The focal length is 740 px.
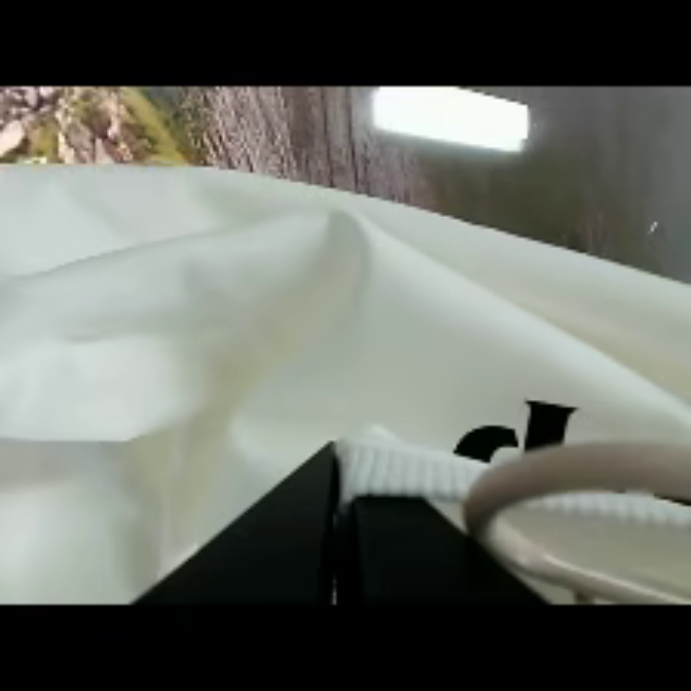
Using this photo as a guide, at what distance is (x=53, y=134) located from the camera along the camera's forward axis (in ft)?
0.855
